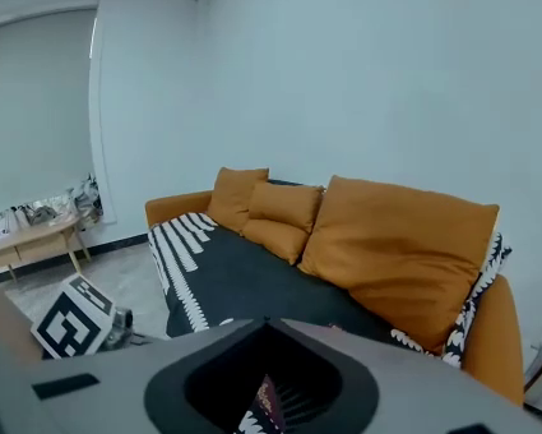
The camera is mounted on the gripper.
<question>Figure out whether the spot at (228, 70) or the spot at (292, 83) is nearer the camera.</question>
<answer>spot at (292, 83)</answer>
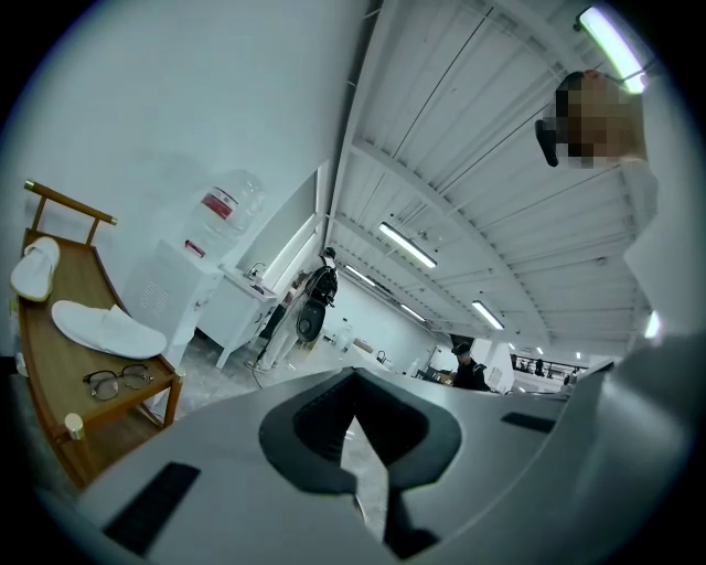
<question>Figure out whether the spot at (268, 258) or the spot at (370, 161) is nearer the camera.</question>
<answer>spot at (370, 161)</answer>
